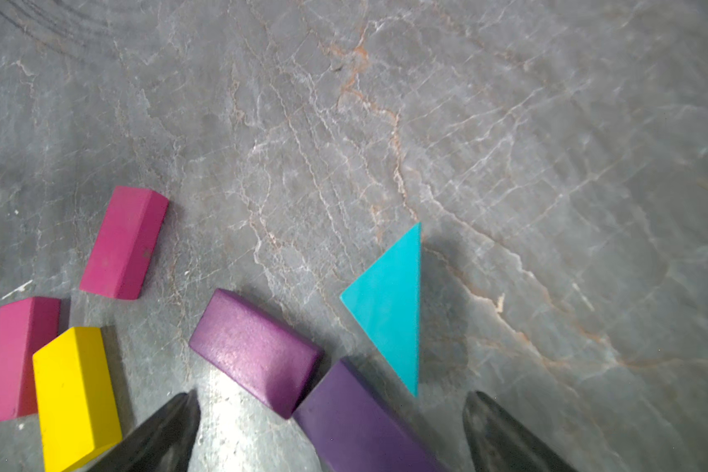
> pointing at the pink brick at x=116, y=266: required horizontal and vertical move
[centimeters] Answer in a sentence.
Shift 11.9 centimetres left and 1.1 centimetres up.
> the yellow brick at x=78, y=415 less than 20 centimetres from the end effector fingertips
yep
> Project the fingertip-to-pink brick at x=116, y=266 vector onto the approach axis: how long is it? [centimeters] Tell me briefly.
6.9 centimetres.
